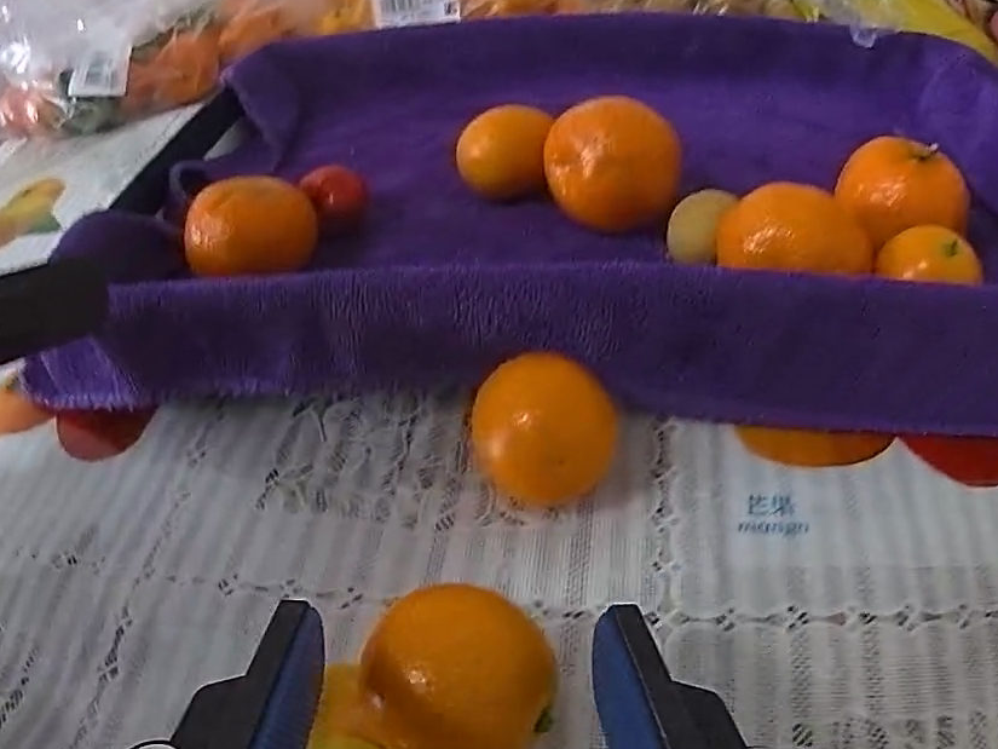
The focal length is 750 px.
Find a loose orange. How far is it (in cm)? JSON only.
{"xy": [460, 681], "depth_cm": 10.9}
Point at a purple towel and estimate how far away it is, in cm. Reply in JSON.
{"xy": [748, 334], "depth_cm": 15.9}
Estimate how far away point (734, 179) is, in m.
0.24
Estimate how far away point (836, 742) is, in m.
0.12
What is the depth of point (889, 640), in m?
0.13
